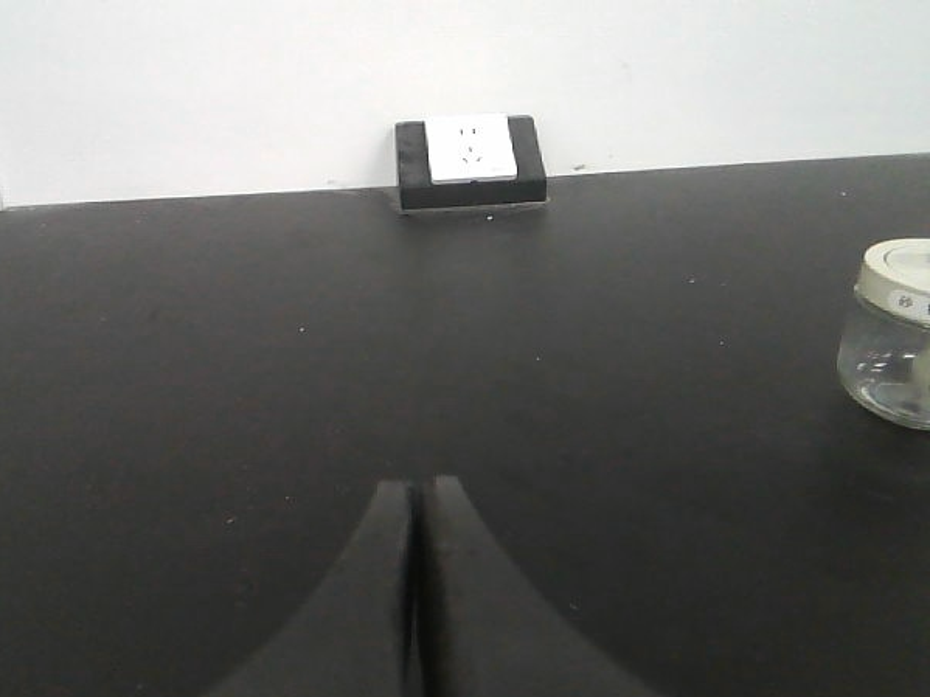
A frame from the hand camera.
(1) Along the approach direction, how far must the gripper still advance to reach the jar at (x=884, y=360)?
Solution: 254 millimeters
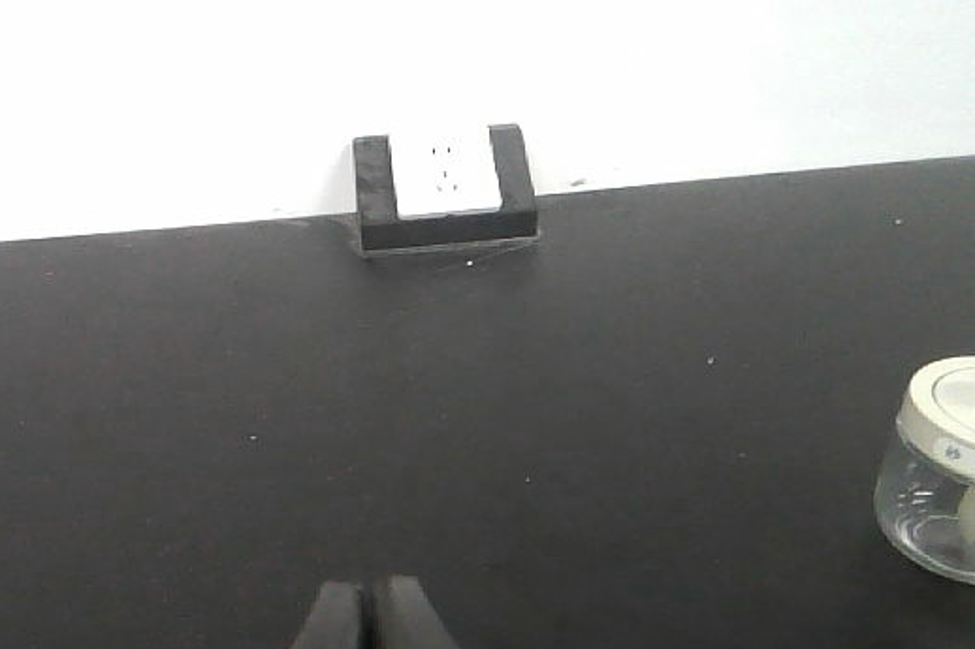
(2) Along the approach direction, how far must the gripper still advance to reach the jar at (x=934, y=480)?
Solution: 258 millimeters
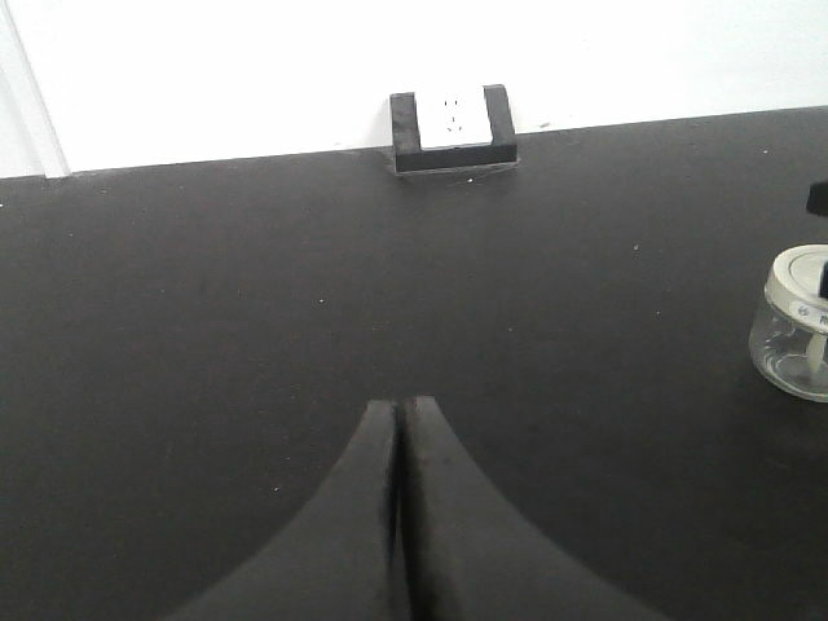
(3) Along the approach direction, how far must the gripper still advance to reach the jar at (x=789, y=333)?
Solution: 258 millimeters
